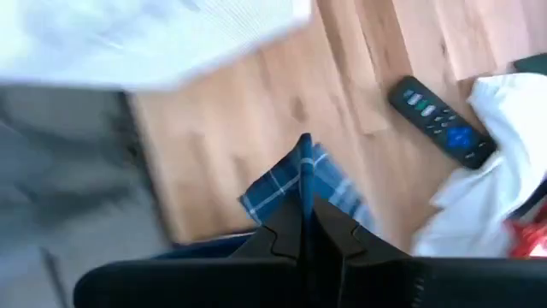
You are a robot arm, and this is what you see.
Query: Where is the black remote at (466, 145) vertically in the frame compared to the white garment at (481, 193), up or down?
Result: up
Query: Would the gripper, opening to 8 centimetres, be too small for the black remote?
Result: no
